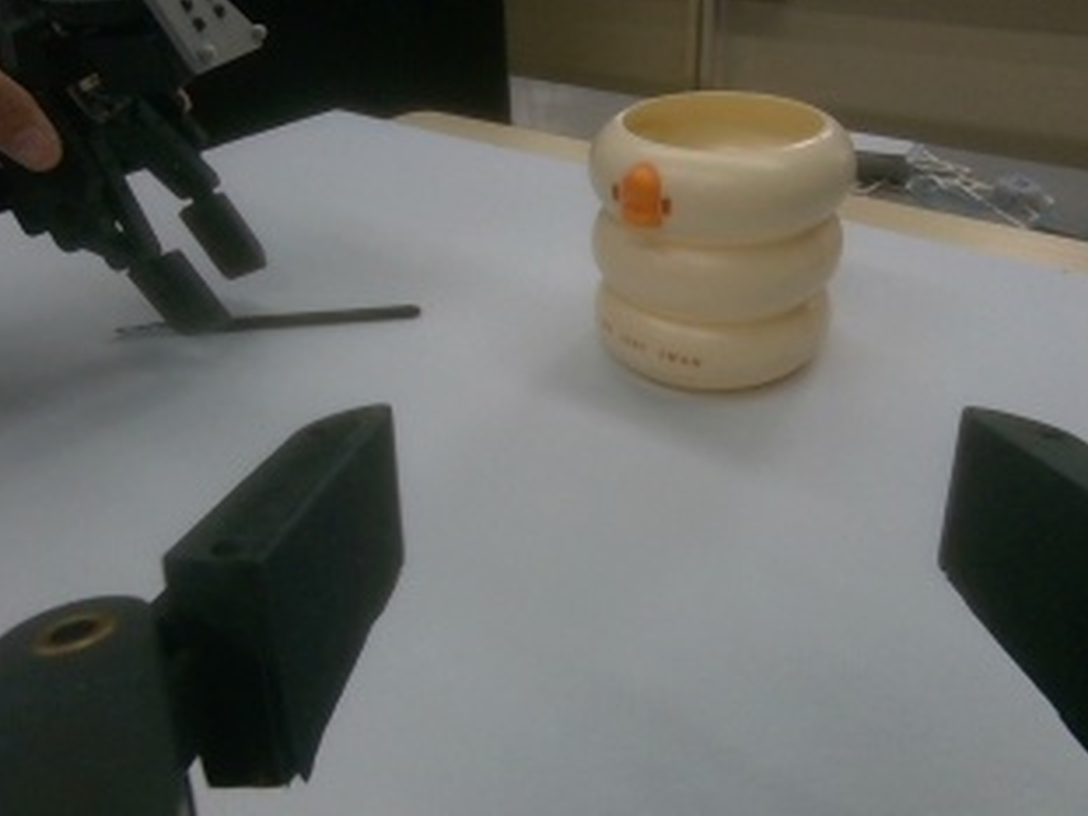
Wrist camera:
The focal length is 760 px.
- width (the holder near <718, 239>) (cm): 10
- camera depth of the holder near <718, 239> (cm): 27
